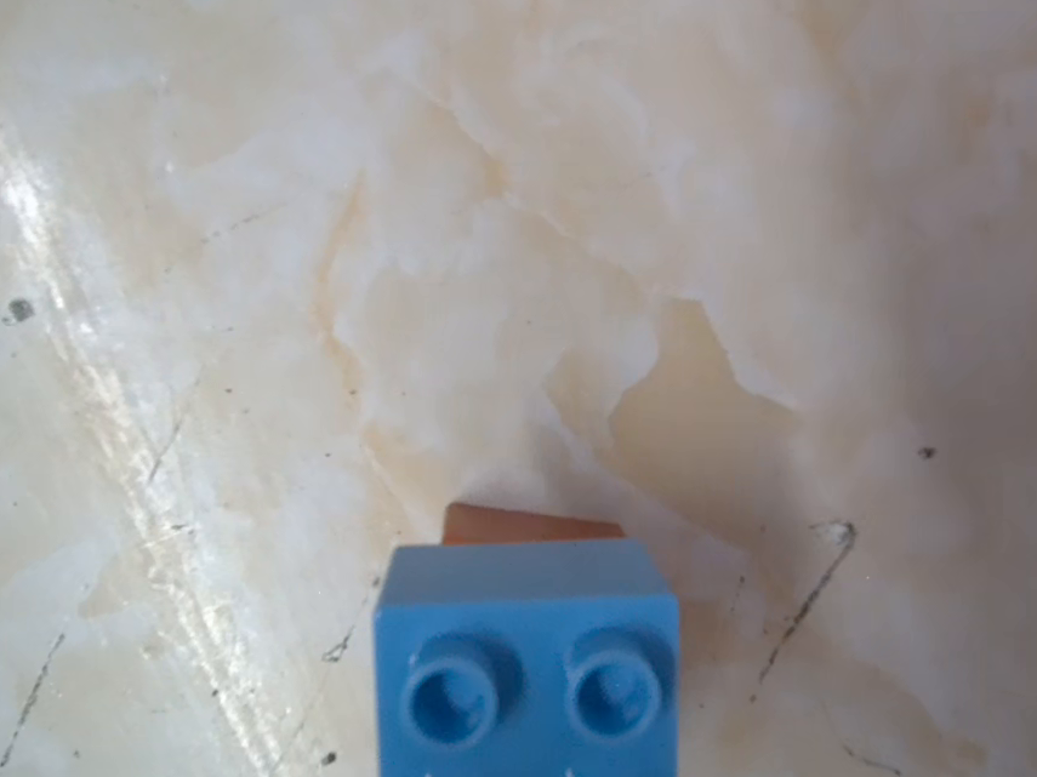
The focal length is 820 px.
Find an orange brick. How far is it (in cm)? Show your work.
Pixel: (467, 515)
Edges: (444, 524), (615, 524)
Size in the image = 615 − 444 = 171 px
True size ≈ 3.0 cm
Depth = focal length × true size ÷ size in the image = 820 × 3.0 ÷ 171 = 14.4 cm
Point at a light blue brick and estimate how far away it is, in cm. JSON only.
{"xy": [524, 636], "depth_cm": 8.3}
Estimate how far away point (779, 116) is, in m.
0.137
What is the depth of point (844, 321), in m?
0.142
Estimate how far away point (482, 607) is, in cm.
8.3
